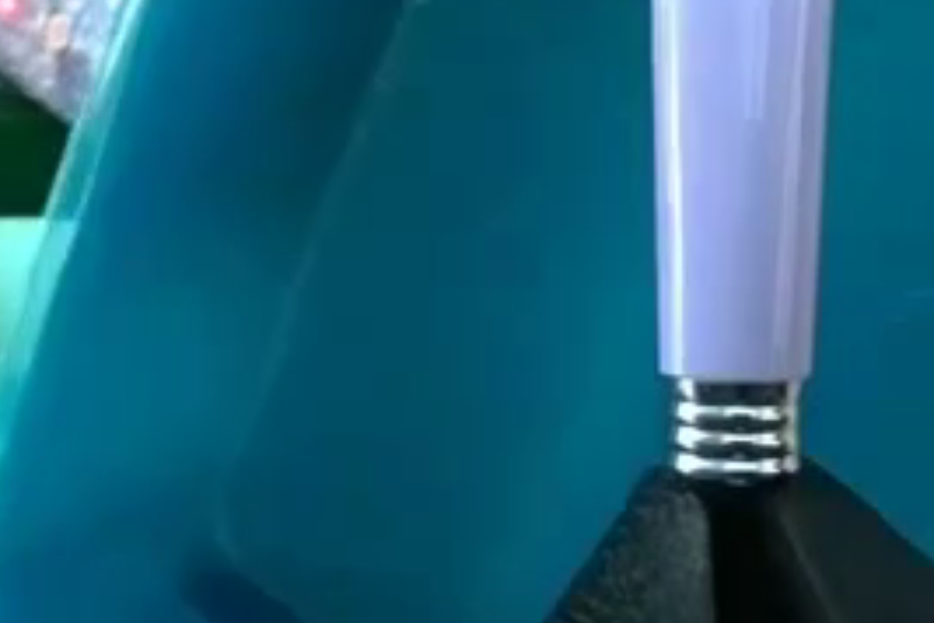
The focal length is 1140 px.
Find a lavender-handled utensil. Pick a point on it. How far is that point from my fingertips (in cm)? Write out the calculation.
Where the fingertips would meet: at (713, 509), depth ≈ 11.0 cm
Lavender-handled utensil: at (743, 40), depth ≈ 9.0 cm
Ahead = object depth - fingertip depth = 9.0 - 11.0 = -2.0 cm
Right of the fingertips ≈ 0.1 cm
Down from the fingertips ≈ -4.1 cm
Distance = √(ahead² + right² + down²) = √((-2.0)² + 0.1² + (-4.1)²) = 4.6 cm
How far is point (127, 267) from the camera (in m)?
0.232
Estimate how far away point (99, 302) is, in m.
0.231
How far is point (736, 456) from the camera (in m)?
0.096
